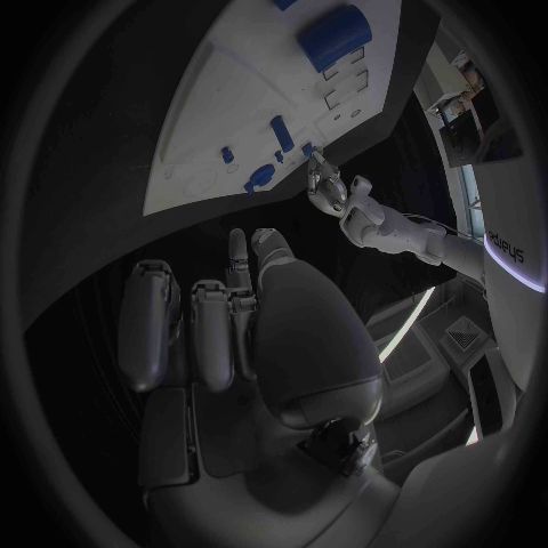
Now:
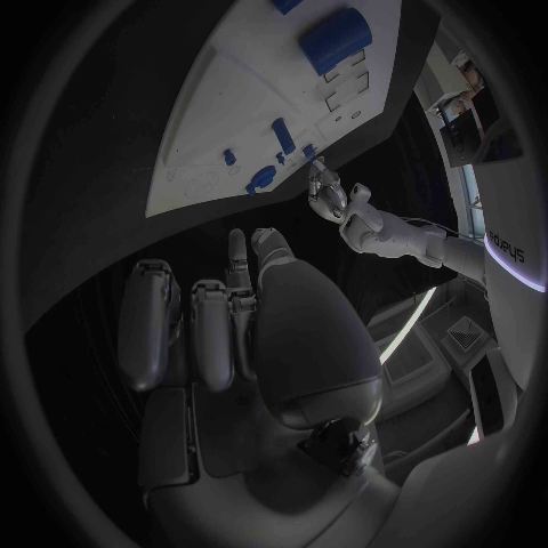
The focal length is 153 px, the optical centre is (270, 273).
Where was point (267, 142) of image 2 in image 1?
[266, 140]
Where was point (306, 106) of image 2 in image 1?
[305, 104]
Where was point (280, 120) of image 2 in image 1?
[278, 118]
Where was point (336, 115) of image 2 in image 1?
[335, 114]
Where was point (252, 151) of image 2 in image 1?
[251, 149]
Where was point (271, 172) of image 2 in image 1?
[269, 171]
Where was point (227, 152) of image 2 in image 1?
[225, 150]
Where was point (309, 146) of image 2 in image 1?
[308, 145]
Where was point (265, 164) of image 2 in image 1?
[263, 163]
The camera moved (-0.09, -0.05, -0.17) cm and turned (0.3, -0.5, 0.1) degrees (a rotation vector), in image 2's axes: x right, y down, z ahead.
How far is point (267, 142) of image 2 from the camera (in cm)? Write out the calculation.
In image 1: (266, 140)
Lens distortion: too large to triangulate
Depth: about 19.4 cm
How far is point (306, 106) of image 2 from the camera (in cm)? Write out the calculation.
In image 1: (305, 104)
Lens distortion: too large to triangulate
Depth: about 16.2 cm
